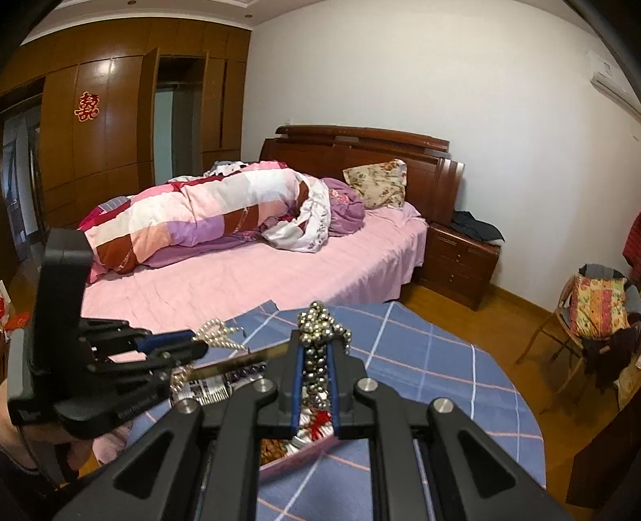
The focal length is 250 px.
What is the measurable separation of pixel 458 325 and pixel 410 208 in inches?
33.19

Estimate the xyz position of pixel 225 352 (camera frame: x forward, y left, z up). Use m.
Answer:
(0.334, 0.142, -0.136)

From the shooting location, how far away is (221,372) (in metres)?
0.284

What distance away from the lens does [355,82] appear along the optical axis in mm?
1820

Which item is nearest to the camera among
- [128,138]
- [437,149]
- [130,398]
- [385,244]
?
[130,398]

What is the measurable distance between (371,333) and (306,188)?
0.911 metres

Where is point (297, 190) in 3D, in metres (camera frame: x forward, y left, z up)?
(1.129, 0.108, 0.327)

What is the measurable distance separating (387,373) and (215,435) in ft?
1.065

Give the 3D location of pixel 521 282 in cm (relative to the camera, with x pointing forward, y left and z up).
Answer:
(150.9, -162.4, -14.4)

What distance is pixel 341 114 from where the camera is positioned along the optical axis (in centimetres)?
201.9

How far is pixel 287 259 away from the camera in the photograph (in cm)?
94.5

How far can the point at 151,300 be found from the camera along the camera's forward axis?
2.060 feet

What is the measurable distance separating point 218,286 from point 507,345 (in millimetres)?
1624

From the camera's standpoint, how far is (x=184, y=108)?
2374mm

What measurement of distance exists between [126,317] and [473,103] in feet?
7.604

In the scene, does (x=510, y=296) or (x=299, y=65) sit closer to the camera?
(x=510, y=296)

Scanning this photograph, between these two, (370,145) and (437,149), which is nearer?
(437,149)

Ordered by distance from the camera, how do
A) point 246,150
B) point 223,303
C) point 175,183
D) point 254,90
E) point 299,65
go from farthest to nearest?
point 246,150 → point 254,90 → point 299,65 → point 175,183 → point 223,303

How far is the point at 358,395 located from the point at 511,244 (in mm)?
2058

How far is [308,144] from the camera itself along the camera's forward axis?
7.103 feet

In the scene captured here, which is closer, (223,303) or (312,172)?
(223,303)

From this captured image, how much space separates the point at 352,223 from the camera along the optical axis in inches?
49.35

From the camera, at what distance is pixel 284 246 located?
101.0cm
